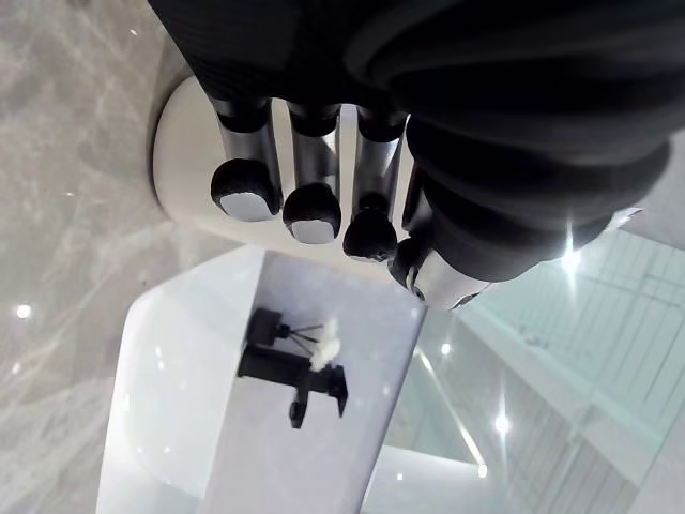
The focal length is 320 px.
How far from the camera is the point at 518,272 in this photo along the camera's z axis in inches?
3.09

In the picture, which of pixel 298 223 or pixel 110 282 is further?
pixel 110 282

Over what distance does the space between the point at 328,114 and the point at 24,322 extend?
4.40 inches

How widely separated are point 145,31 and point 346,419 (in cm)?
70.6

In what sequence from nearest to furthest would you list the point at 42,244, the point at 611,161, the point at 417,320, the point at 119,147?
the point at 611,161
the point at 42,244
the point at 119,147
the point at 417,320

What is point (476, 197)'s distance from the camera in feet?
0.203

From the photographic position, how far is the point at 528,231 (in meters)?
0.063

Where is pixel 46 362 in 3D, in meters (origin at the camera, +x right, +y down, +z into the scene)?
(-0.101, 0.032, 0.107)

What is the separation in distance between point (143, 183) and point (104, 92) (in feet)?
0.136

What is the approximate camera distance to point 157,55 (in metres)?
0.126

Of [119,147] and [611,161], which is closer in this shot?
[611,161]

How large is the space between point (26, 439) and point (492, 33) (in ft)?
0.536

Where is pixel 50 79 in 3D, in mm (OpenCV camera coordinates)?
(-81, -50, 86)

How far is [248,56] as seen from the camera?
0.069m

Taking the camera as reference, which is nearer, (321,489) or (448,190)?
(448,190)

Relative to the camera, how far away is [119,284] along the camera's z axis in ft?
0.448

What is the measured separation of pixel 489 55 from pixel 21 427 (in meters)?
0.159

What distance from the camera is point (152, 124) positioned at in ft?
0.445

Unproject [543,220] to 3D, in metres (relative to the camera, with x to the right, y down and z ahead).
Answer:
(0.035, -0.009, 0.060)

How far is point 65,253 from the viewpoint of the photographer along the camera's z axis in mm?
106

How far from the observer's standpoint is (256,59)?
0.070 m

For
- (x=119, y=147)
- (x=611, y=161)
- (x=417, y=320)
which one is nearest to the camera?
(x=611, y=161)

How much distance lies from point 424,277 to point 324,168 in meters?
0.055
